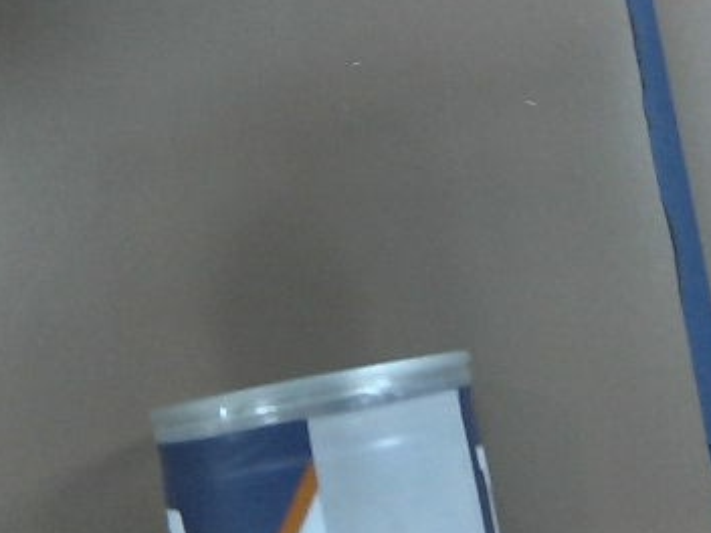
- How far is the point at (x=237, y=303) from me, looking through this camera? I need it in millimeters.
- approx. 271 mm
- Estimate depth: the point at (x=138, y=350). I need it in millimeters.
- approx. 267 mm
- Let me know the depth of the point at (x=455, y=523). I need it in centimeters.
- approx. 21.6 cm
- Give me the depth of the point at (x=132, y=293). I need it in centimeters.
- approx. 26.9 cm
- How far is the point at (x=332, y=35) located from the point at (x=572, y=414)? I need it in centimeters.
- approx. 13.5 cm
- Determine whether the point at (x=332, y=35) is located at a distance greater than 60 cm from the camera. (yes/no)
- no
